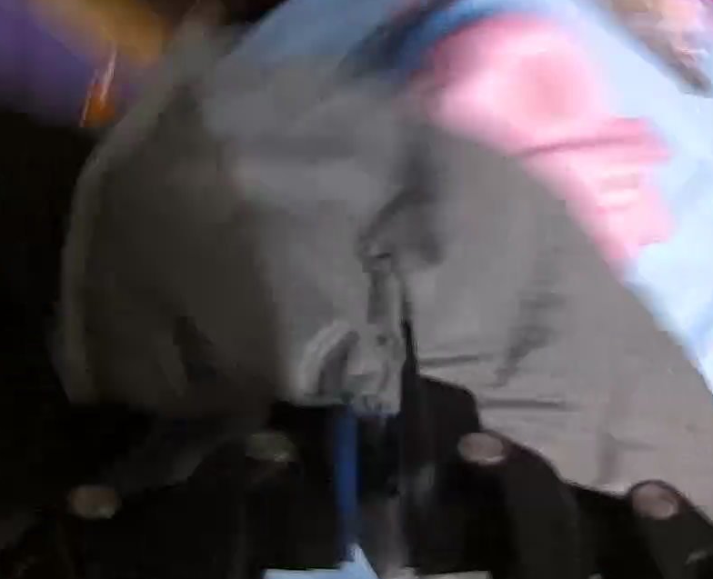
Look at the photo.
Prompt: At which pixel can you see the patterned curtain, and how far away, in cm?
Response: I can't spot any patterned curtain.

